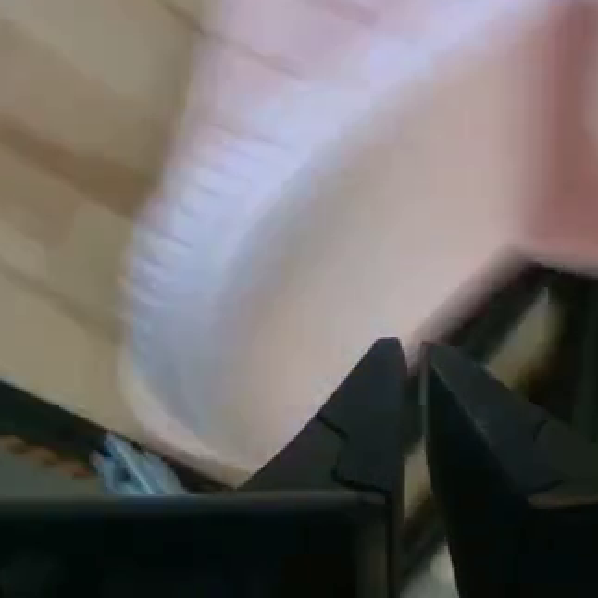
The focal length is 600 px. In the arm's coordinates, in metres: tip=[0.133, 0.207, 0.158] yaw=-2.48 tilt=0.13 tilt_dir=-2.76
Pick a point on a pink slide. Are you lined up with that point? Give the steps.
Pink slide: at (434, 132)
Going straight down, the gripper lands at: (348, 165)
Gap right in the image ~ 0.037 m
Gap up in the image ~ 0.013 m
Image right, in the arm's axes = (cos(yaw), sin(yaw)) = (cos(-2.48), sin(-2.48)) = (-0.789, -0.614)
Image up, in the arm's axes = (-sin(yaw), cos(yaw)) = (0.614, -0.789)
Move = gap right * image right + gap up * image up = 0.037 * (-0.789, -0.614) + 0.013 * (0.614, -0.789) = (-0.021, -0.033) m
Goal = tip + move = (0.133, 0.207) + (-0.021, -0.033) = (0.112, 0.174) m
Length of the move = sqrt((-0.021)**2 + (-0.033)**2) = 0.039 m
Lined up (within 0.02 m)? 0.039 >= 0.02, so no
